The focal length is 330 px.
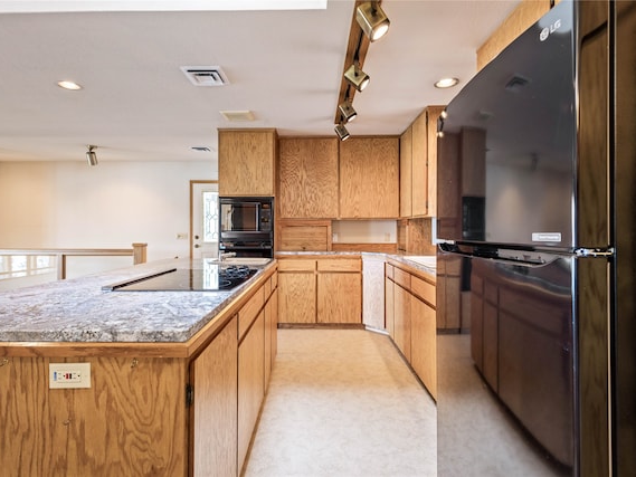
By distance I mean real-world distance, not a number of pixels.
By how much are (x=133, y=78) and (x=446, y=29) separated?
2.13 metres

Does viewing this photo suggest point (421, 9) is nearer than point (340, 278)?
Yes

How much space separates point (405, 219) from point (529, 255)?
331 centimetres

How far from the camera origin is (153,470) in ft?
2.59

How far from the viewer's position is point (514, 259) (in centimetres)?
79

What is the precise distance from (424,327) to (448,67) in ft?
5.84

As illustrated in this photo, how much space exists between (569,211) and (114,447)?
113 cm

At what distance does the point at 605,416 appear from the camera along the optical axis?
623 millimetres

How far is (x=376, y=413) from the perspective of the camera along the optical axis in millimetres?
2059

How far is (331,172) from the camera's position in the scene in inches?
157

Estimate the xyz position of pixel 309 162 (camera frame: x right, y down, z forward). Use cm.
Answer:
(-11, -92, 399)

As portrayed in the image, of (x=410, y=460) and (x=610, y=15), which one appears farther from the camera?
(x=410, y=460)

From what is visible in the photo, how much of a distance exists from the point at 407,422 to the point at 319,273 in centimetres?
200

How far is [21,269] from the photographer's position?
4.67m

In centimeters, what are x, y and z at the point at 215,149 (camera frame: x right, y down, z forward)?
(-149, -129, 474)

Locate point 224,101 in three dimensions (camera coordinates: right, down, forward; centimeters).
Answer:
(-82, -119, 284)

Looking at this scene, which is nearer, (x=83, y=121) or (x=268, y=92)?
(x=268, y=92)

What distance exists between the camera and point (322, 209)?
4001mm

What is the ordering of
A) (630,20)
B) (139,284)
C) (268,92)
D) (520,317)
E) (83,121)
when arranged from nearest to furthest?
(630,20) → (520,317) → (139,284) → (268,92) → (83,121)

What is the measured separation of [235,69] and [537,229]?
7.21 ft

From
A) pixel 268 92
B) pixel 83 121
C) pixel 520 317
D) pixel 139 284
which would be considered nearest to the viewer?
pixel 520 317

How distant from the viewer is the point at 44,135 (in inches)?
155

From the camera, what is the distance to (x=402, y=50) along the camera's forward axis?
2.05m
